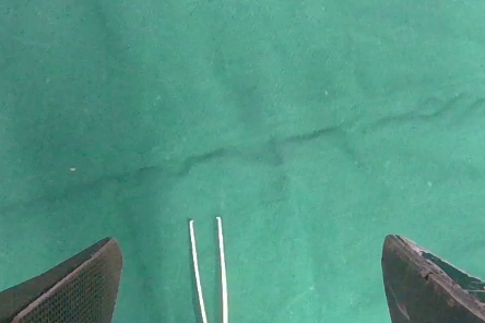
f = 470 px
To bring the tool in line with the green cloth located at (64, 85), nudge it left.
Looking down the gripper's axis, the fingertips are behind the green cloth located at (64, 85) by 133 millimetres.
